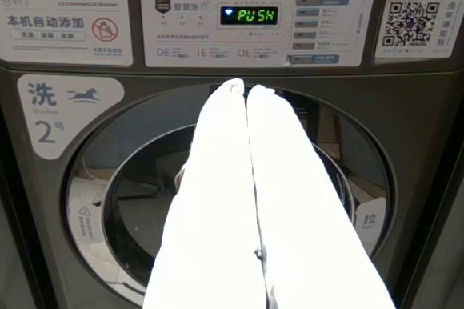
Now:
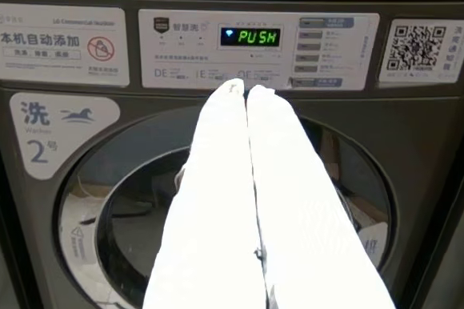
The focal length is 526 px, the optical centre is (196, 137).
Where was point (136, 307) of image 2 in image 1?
[142, 286]
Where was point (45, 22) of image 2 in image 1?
[50, 4]
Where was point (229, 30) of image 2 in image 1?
[228, 9]
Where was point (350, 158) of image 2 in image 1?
[348, 133]
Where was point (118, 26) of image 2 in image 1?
[121, 7]
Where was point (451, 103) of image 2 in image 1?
[446, 78]
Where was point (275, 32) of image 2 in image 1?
[273, 10]
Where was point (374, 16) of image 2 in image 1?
out of view
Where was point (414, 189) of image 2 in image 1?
[411, 164]
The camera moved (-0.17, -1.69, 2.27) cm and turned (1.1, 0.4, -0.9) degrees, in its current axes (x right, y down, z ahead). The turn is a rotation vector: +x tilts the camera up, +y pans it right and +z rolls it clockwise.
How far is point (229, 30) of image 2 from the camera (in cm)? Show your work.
Same point in image 1: (228, 9)
Lens distortion: small
With the camera's turn undone = (228, 9) rotated by (-1.1, -0.4, 0.9) degrees = (226, 20)
Disparity in y = 20 - 30 = -10 px
Pixels from centre = 20 - 137 = -117 px
Depth = (focal length × move down - pixels from centre × move ahead) / disparity = (526 × (-1.69) - (-117) × 2.27) / (-10) = (-888.94 - (-265.59)) / (-10) = -623.35 / (-10) = 62.3 cm
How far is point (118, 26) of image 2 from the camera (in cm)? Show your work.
Same point in image 1: (121, 7)
Lens distortion: small
With the camera's turn undone = (121, 7) rotated by (-1.1, -0.4, 0.9) degrees = (120, 16)
Disparity in y = 16 - 26 = -10 px
Pixels from centre = 16 - 137 = -121 px
Depth = (focal length × move down - pixels from centre × move ahead) / disparity = (526 × (-1.69) - (-121) × 2.27) / (-10) = (-888.94 - (-274.67)) / (-10) = -614.27 / (-10) = 61.4 cm
